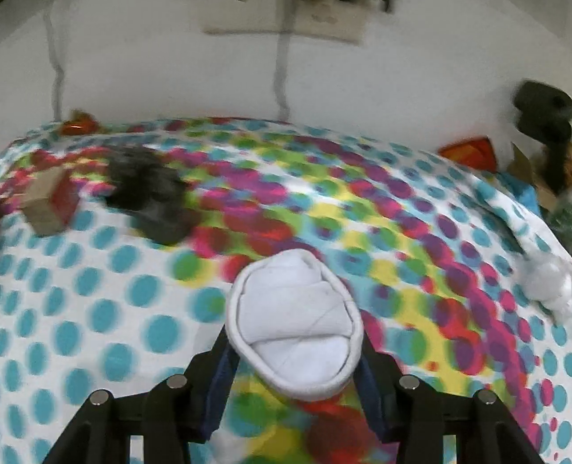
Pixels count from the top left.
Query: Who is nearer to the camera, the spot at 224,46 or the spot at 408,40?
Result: Checking the spot at 224,46 against the spot at 408,40, the one with less depth is the spot at 408,40.
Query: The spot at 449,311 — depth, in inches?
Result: In camera coordinates, the spot at 449,311 has a depth of 6.2 inches.
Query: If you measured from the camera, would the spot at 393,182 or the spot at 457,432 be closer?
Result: Of the spot at 393,182 and the spot at 457,432, the camera is closer to the spot at 457,432.
